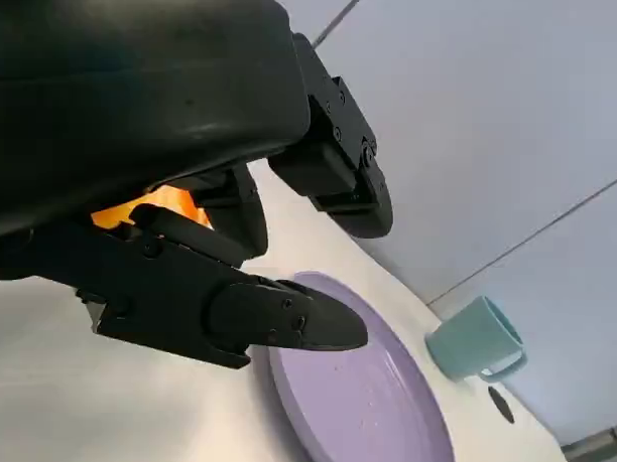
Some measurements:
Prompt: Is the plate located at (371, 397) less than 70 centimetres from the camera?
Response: Yes

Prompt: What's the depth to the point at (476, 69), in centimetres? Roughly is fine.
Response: 47 centimetres

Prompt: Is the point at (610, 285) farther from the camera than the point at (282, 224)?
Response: Yes

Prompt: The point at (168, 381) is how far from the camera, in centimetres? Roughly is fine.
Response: 21 centimetres

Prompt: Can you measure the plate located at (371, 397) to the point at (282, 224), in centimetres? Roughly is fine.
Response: 21 centimetres

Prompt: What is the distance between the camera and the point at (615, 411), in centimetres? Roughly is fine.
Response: 60 centimetres

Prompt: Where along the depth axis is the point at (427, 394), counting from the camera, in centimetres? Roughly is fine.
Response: 35 centimetres

